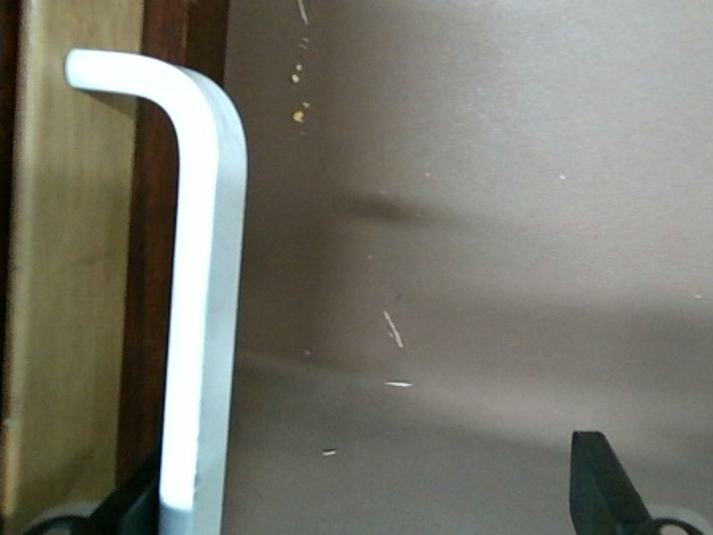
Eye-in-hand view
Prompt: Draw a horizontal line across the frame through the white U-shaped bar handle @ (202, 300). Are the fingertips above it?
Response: no

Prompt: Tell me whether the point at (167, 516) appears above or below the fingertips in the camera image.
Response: below

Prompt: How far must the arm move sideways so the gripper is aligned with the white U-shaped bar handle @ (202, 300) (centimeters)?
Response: left by 3.1

